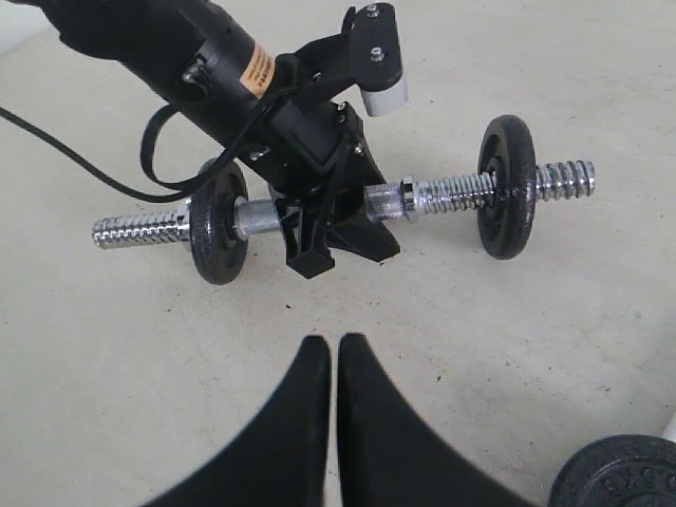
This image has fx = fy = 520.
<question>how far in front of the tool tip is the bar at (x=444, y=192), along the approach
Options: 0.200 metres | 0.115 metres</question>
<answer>0.200 metres</answer>
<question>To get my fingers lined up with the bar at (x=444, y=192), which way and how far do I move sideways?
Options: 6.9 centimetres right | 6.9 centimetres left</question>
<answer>6.9 centimetres right</answer>
